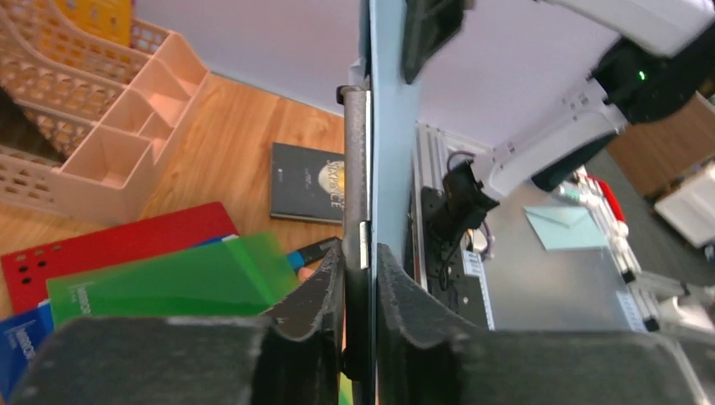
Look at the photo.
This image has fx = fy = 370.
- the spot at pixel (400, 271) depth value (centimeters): 11.0
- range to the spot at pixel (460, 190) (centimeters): 56.1
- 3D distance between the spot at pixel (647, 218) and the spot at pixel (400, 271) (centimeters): 341.2
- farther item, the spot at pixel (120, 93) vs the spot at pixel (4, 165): spot at pixel (120, 93)
